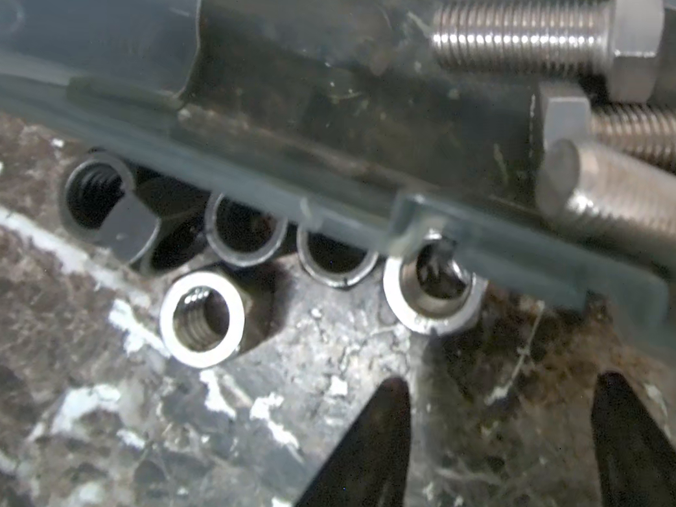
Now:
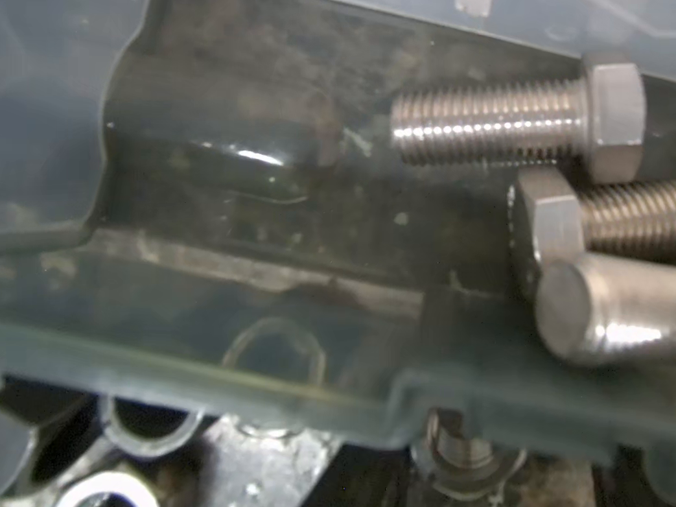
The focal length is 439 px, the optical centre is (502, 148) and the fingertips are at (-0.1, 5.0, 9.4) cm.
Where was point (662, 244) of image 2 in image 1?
[671, 163]
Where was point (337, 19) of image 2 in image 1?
out of view
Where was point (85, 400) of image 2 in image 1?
[193, 207]
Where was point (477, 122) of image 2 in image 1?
[507, 32]
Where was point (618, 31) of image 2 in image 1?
out of view
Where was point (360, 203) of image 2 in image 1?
[408, 111]
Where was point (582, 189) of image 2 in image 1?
[599, 105]
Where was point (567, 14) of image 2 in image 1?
out of view
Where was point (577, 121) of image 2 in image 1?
[598, 38]
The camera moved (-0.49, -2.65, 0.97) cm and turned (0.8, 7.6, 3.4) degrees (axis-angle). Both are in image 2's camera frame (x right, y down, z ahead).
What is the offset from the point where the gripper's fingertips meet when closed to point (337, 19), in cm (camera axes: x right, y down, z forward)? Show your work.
In image 1: out of view, so can't triangulate
Estimated depth ~ 10.4 cm
Right of the camera ~ -3.9 cm
Down from the camera ~ -2.9 cm
From the fingertips = (right, down, depth) - fingertips = (-3.9, -2.9, 10.4) - (-0.1, 5.0, 9.4) = (-3.8, -7.9, 1.0) cm
Between the fingers? no
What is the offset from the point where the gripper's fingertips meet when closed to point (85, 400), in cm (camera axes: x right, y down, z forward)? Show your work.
In image 1: (193, 207)
Lens distortion: small
With the camera's turn undone = (193, 207) rotated by (-0.8, -7.6, -3.4) degrees = (100, 242)
Disparity in y = 242 - 400 = -158 px
Pixels from centre = 242 - 148 = 94 px
Depth = (focal length * move down - pixels from centre * move ahead) / disparity = (439 * (-2.65) - 94 * 0.97) / (-158) = (-1163.35 - 91.18) / (-158) = -1254.53 / (-158) = 7.9 cm
Right of the camera ~ -7.6 cm
Down from the camera ~ 4.3 cm
From the fingertips = (right, down, depth) - fingertips = (-7.6, 4.3, 7.9) - (-0.1, 5.0, 9.4) = (-7.5, -0.7, -1.5) cm
Between the fingers? no
